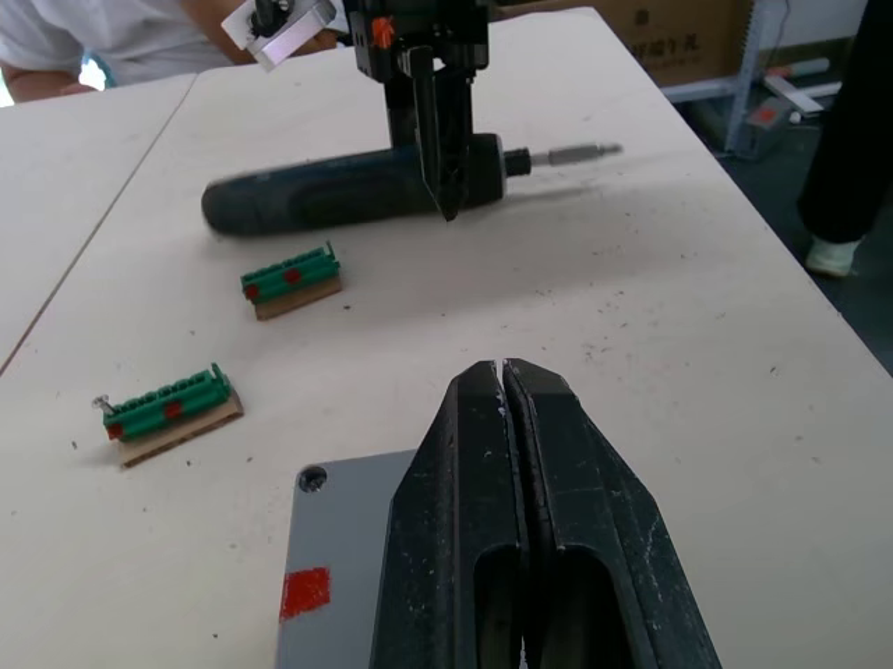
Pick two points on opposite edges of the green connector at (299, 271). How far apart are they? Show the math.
Physical span ≈ 4.9 cm
Endpoints: (243, 293), (336, 258)
Span in the image = √((336 - 243)² + (293 - 258)²) = 99 px
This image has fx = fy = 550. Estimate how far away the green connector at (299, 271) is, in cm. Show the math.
Depth = focal length · physical span / span in the image = 550 · 4.9 / 99 = 27.2 cm
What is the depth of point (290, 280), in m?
0.276
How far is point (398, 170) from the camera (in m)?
0.304
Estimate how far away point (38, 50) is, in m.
0.871
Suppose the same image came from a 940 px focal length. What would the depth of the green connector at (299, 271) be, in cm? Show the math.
Depth = focal length · physical span / span in the image = 940 · 4.9 / 99 = 46.5 cm
